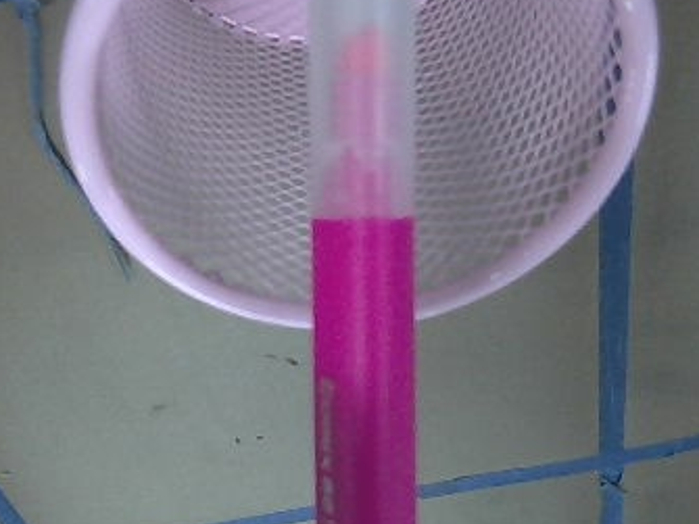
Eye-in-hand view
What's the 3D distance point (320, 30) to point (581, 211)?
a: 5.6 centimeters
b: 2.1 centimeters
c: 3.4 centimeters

a

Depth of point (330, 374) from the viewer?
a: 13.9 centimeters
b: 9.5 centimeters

a

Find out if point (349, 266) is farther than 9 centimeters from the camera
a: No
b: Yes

b

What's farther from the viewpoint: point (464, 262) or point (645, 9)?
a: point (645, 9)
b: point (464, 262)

b

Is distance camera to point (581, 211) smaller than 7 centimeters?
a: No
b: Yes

a

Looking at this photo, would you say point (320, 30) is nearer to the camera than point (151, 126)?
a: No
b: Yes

b

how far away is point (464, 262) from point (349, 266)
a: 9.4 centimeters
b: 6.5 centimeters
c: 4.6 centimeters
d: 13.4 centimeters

c

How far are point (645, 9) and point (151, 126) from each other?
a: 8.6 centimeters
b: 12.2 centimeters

a

